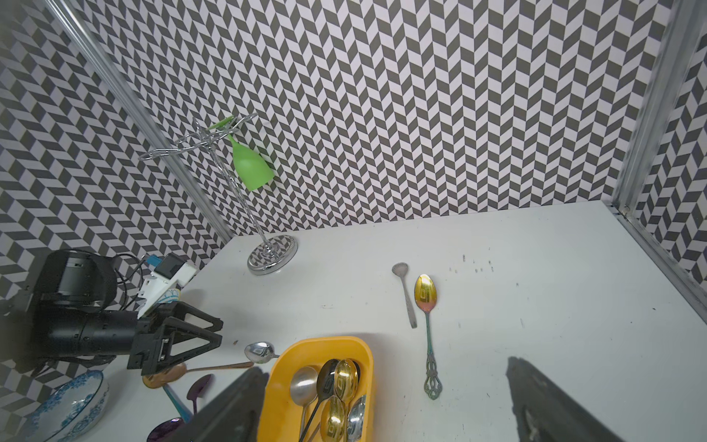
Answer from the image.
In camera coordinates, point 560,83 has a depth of 0.48 metres.
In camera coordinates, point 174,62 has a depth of 0.59 metres.
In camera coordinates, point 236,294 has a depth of 0.62 metres.
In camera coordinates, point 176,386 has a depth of 0.46 metres.
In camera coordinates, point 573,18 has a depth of 0.42 metres.
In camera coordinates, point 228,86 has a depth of 0.60 metres.
